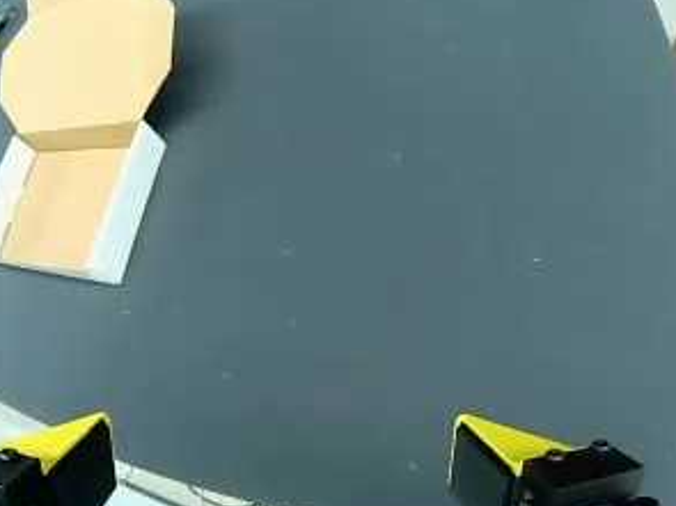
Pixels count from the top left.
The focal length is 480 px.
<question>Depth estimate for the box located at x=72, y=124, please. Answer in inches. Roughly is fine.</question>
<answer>Approximately 16 inches.</answer>
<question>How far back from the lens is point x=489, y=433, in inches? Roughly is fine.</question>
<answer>Approximately 4 inches.</answer>
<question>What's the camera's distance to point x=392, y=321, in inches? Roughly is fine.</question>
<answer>Approximately 13 inches.</answer>
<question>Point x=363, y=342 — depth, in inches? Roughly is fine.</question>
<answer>Approximately 13 inches.</answer>
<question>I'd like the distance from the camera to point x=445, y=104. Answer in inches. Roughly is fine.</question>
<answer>Approximately 15 inches.</answer>
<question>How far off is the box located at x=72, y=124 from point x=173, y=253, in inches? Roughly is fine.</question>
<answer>Approximately 7 inches.</answer>
